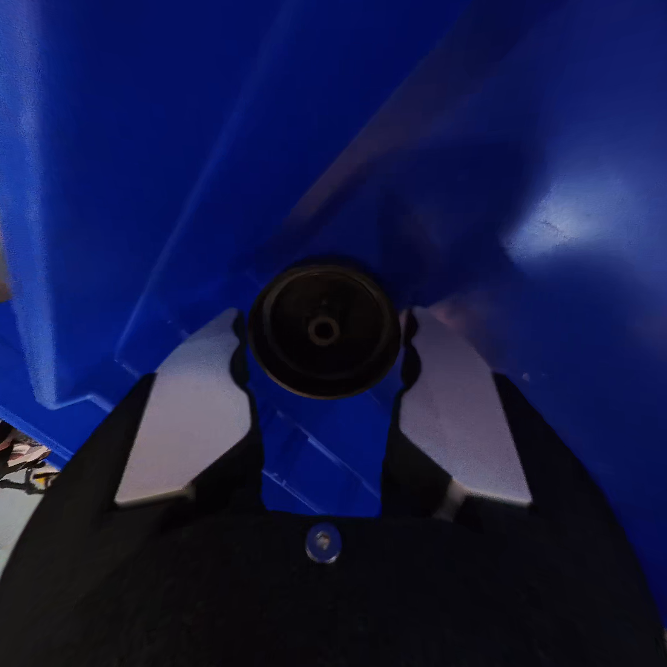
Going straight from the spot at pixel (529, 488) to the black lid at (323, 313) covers 88 millimeters.
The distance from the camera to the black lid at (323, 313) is 127 millimeters.
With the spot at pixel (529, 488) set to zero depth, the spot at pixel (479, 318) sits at 74 millimeters.
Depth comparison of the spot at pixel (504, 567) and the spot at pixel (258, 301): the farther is the spot at pixel (258, 301).
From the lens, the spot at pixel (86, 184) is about 37 millimeters away.
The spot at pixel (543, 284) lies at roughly 116 millimeters from the camera.
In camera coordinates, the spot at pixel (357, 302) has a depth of 132 millimeters.
